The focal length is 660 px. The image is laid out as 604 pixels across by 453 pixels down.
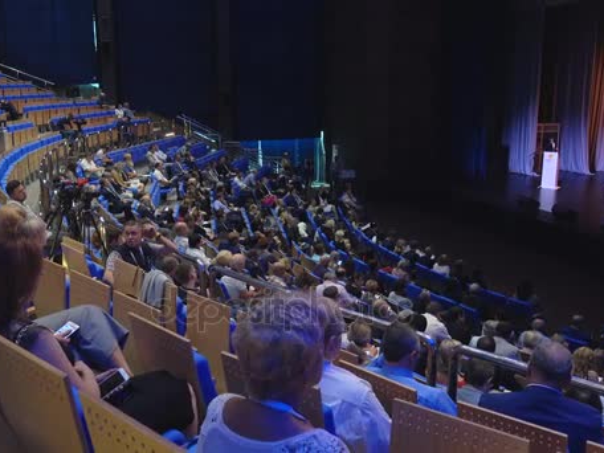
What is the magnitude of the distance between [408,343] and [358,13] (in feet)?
49.5

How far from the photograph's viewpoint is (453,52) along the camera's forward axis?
1587cm

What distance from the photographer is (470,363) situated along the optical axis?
341cm

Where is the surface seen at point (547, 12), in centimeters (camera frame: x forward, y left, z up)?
(1533, -561, 489)

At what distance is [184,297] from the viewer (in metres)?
3.89

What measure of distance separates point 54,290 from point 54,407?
5.70ft

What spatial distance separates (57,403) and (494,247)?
10.7 metres

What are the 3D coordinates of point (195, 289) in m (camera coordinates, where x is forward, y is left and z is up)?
(4.13, 0.67, -0.39)

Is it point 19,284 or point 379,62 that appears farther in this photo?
point 379,62

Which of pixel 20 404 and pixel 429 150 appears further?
pixel 429 150

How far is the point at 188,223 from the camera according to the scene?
23.4 ft

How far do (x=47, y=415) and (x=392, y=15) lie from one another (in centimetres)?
1511

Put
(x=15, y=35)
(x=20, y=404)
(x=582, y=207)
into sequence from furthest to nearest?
(x=15, y=35) → (x=582, y=207) → (x=20, y=404)

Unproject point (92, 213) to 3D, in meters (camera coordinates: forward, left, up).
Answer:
(5.30, 1.69, 0.10)

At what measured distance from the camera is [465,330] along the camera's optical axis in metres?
5.07

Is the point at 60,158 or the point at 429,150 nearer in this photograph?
the point at 60,158

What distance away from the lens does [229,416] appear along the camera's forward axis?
139cm

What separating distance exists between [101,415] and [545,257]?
10.2m

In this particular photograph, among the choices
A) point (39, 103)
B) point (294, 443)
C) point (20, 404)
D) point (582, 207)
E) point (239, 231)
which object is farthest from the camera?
point (39, 103)

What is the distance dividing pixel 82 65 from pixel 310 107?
6500 mm

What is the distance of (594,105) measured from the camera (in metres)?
15.4

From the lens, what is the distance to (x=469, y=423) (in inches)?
71.1

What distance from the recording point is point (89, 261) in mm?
4273
